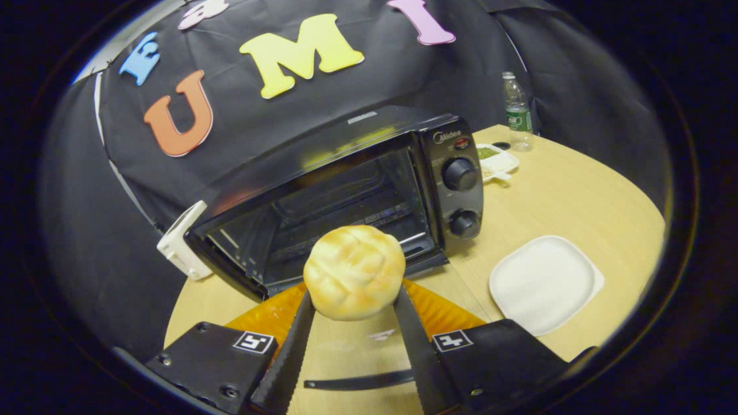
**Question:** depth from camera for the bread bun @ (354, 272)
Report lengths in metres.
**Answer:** 0.112 metres

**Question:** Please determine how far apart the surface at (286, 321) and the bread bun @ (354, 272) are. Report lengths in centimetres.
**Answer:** 4.8 centimetres

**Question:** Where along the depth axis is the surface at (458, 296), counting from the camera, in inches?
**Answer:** 8.7 inches

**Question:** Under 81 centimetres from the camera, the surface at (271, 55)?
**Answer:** yes

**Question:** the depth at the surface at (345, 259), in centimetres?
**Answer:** 11.7 centimetres

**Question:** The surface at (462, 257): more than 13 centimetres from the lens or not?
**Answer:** yes

